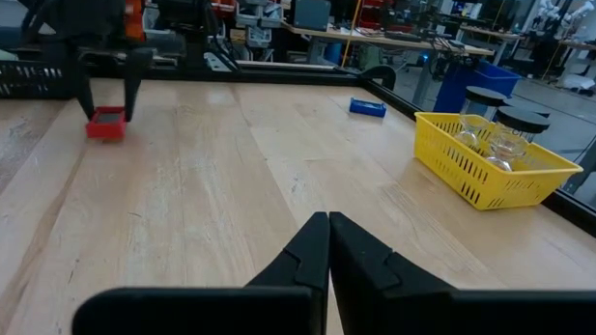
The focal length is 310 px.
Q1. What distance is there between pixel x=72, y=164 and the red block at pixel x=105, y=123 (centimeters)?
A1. about 6.3 centimetres

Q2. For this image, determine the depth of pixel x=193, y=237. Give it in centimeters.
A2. about 24.7 centimetres

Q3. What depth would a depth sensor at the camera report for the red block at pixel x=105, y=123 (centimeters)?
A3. about 34.9 centimetres

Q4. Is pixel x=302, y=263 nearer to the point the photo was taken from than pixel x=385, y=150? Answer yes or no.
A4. yes

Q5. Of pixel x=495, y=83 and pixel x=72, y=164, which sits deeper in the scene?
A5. pixel x=495, y=83

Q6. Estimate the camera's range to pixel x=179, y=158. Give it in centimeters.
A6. about 34.4 centimetres

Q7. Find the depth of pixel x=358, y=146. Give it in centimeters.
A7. about 43.2 centimetres

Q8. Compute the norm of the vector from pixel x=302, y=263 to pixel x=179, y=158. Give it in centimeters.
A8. about 30.7 centimetres

